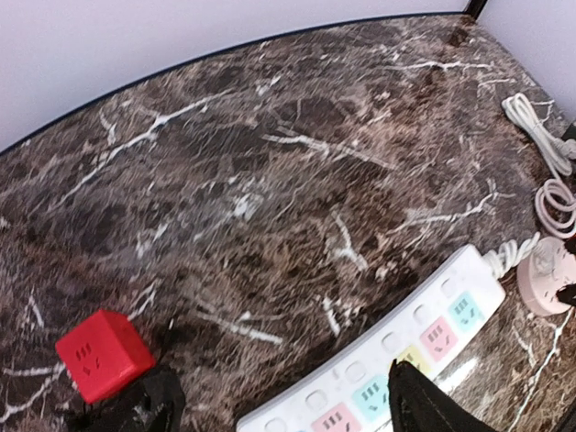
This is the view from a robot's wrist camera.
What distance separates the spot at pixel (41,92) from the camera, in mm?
Approximately 320 millimeters

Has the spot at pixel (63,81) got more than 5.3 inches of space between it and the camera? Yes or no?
Yes

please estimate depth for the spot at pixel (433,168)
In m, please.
Approximately 0.373 meters

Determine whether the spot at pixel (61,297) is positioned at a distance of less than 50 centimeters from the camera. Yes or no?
Yes

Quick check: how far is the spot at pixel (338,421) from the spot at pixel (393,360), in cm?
Approximately 7.3 centimeters

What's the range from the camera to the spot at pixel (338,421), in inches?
Approximately 9.0 inches

